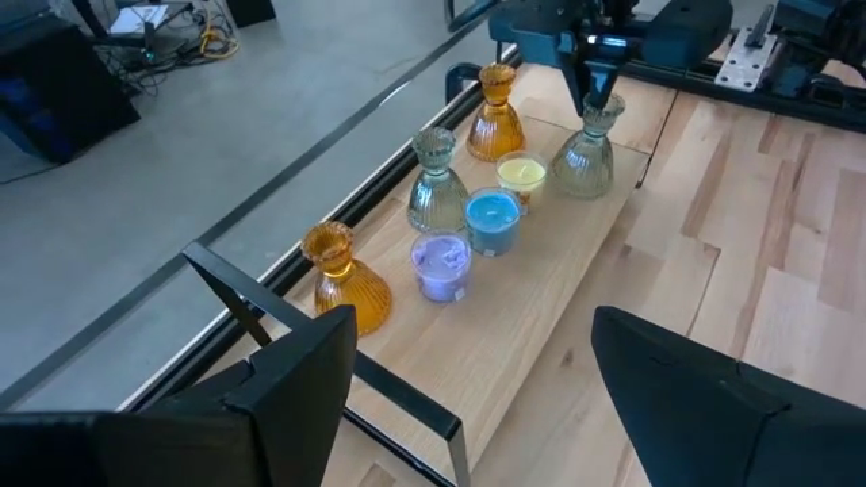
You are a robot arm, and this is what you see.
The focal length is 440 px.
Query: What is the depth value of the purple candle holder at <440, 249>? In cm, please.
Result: 38.1
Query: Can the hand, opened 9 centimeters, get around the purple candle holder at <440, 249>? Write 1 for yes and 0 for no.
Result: 1
